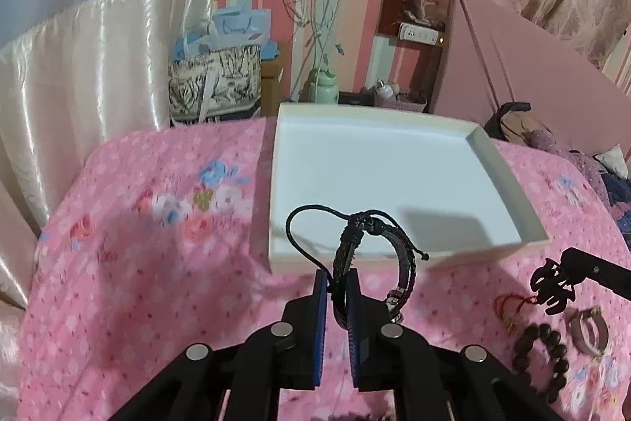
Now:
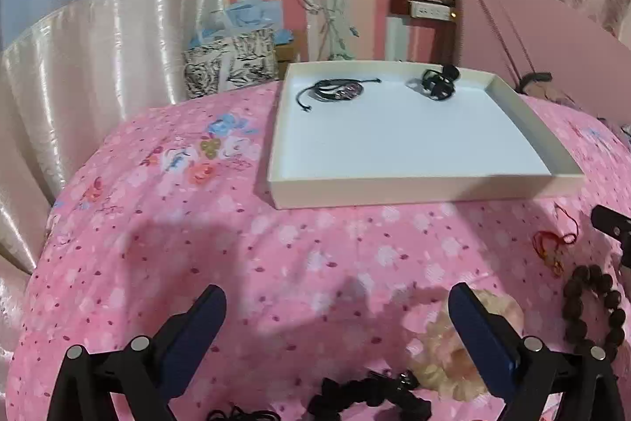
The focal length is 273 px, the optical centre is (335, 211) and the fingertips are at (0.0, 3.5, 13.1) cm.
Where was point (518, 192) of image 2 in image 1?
[486, 257]
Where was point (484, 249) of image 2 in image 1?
[450, 312]
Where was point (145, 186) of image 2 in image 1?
[139, 235]
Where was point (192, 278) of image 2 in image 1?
[201, 339]
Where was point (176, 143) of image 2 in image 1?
[166, 187]
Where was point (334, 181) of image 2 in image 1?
[328, 258]
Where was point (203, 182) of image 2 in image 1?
[198, 238]
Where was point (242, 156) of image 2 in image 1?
[235, 212]
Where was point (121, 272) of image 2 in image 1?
[130, 330]
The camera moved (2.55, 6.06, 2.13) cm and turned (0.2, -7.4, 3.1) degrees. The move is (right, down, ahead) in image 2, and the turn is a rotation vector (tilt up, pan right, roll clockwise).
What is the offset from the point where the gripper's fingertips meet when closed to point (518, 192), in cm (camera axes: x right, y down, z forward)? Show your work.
Same point in image 1: (486, 257)
Lens distortion: too large to triangulate
Estimated depth ≈ 21.7 cm
Right of the camera ≈ 17.4 cm
Down from the camera ≈ -1.8 cm
Offset = (right, down, depth) - fingertips = (17.4, -1.8, 21.7) - (0.0, 3.5, 13.1) = (17.4, -5.3, 8.6) cm
Would closing now pinch that exact spot? no
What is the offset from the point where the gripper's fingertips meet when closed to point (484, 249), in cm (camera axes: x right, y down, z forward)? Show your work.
Same point in image 1: (450, 312)
Lens distortion: too large to triangulate
Estimated depth ≈ 19.2 cm
Right of the camera ≈ 11.9 cm
Down from the camera ≈ 3.0 cm
Offset = (right, down, depth) - fingertips = (11.9, 3.0, 19.2) - (0.0, 3.5, 13.1) = (11.9, -0.5, 6.1) cm
Would closing now pinch that exact spot? no
